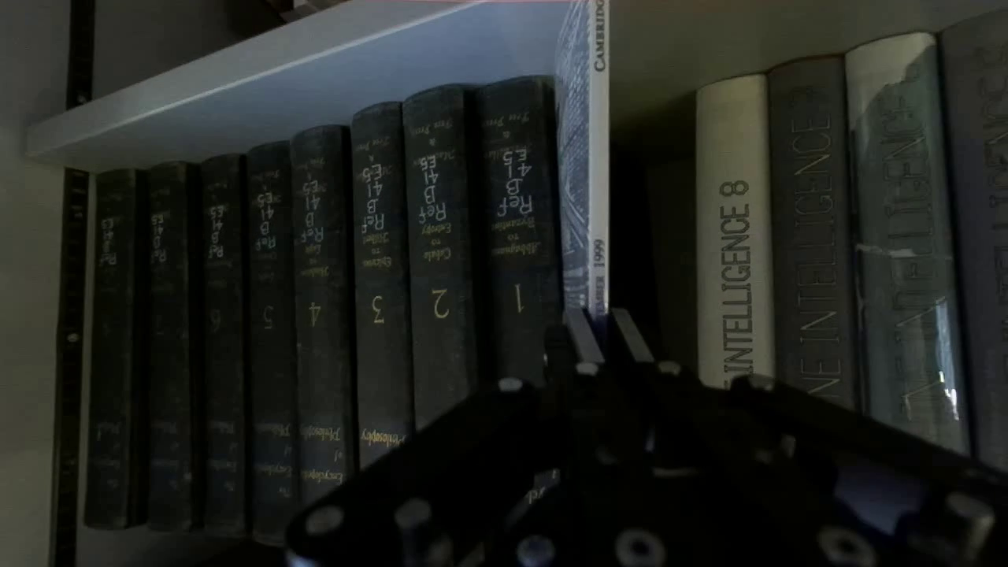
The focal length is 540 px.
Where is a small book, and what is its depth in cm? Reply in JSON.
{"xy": [116, 408], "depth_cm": 42.6}
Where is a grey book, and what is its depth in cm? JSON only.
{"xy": [809, 187], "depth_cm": 29.5}
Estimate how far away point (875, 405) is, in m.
0.28
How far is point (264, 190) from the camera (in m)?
0.40
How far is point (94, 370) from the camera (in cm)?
44.2
